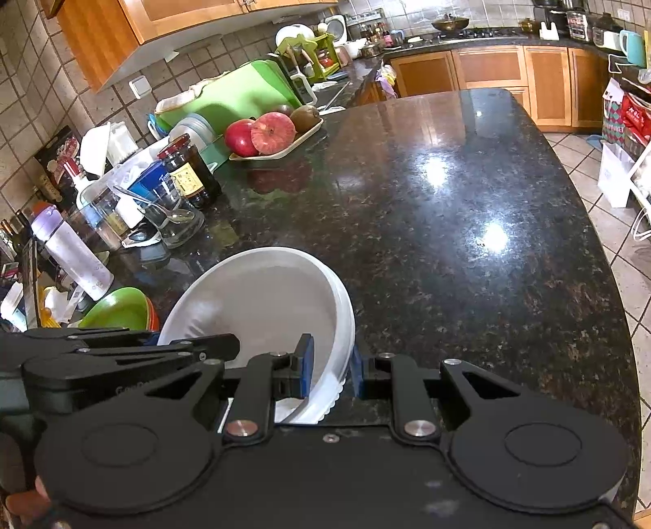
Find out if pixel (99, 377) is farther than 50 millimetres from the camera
Yes
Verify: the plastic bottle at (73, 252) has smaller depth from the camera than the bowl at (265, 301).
No
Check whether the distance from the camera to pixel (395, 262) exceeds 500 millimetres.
No
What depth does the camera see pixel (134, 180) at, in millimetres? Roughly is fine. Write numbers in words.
Four hundred seventy-six millimetres
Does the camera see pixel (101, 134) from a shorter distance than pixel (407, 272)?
No
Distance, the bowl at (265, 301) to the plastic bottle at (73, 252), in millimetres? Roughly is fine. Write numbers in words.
Four hundred sixty-one millimetres
